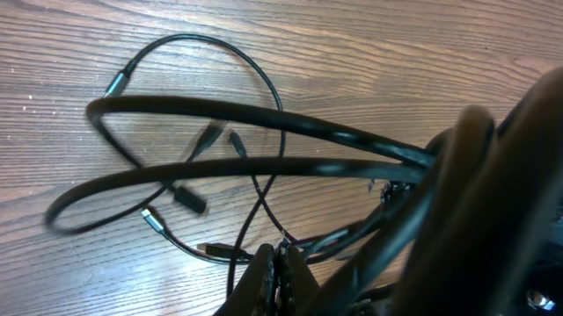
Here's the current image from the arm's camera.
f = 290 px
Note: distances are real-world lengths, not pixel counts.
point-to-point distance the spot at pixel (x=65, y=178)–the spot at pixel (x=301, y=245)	270mm
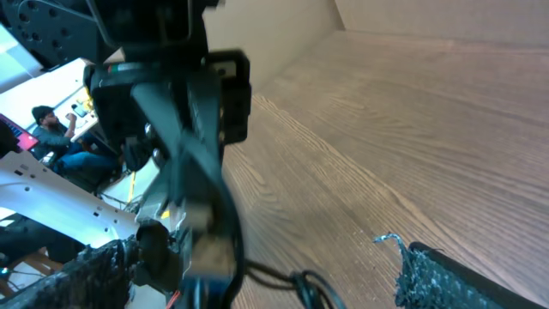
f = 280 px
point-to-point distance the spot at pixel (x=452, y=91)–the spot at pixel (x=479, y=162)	182mm
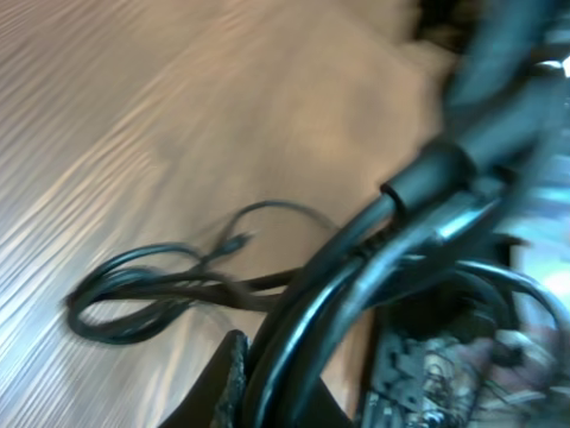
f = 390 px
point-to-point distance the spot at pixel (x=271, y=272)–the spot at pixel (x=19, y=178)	255mm
